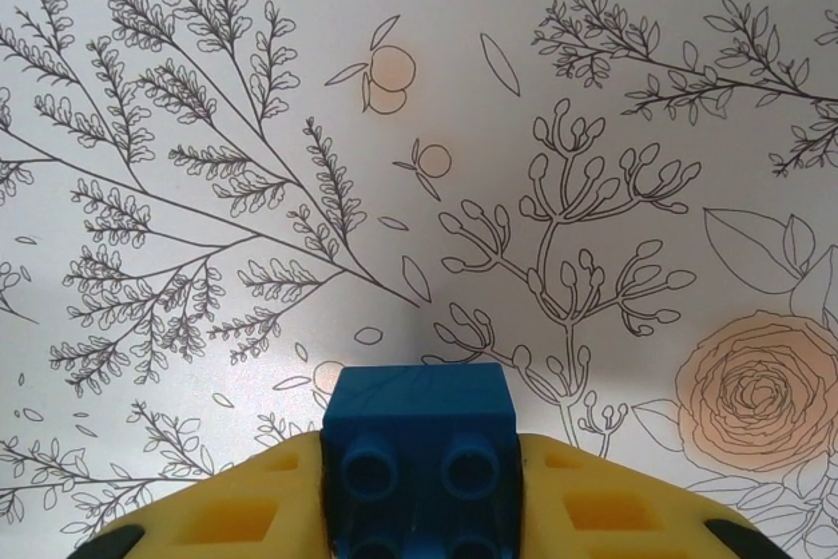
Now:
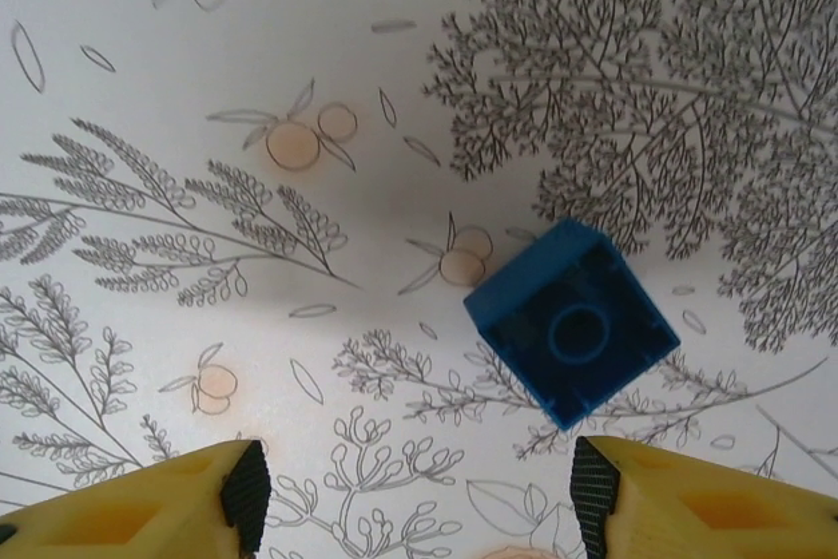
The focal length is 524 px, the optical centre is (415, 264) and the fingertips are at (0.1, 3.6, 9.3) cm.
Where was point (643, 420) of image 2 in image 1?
out of view
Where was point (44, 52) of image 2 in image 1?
out of view
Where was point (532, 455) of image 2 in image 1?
[796, 169]
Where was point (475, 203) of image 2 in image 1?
out of view
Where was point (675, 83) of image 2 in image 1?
out of view
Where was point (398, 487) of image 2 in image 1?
[613, 217]
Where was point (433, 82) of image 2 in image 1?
out of view
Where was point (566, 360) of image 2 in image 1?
out of view
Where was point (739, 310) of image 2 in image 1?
out of view
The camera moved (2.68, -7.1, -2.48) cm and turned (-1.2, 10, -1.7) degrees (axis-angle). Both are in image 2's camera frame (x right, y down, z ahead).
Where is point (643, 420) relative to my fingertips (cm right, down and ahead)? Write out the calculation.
Match in image 1: out of view, so can't triangulate
Estimated depth ~ 14.1 cm
Right of the camera = (x - centre x) * depth / focal length = (643 - 415) * 14.1 / 524 = 6.1 cm
Down from the camera = (y - centre y) * depth / focal length = (420 - 264) * 14.1 / 524 = 4.2 cm
From the fingertips = (right, down, depth) - fingertips = (6.1, 4.2, 14.1) - (0.1, 3.6, 9.3) = (6.0, 0.6, 4.8) cm
If I closed now, would that point be between the fingertips? no
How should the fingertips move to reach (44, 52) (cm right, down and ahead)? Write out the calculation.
Match in image 1: out of view, so can't triangulate
Estimated depth ~ 10.6 cm
Right of the camera = (x - centre x) * depth / focal length = (44 - 415) * 10.6 / 524 = -7.5 cm
Down from the camera = (y - centre y) * depth / focal length = (52 - 264) * 10.6 / 524 = -4.3 cm
From the fingertips = (right, down, depth) - fingertips = (-7.5, -4.3, 10.6) - (0.1, 3.6, 9.3) = (-7.6, -7.9, 1.3) cm
If I closed now, would that point be between the fingertips? no
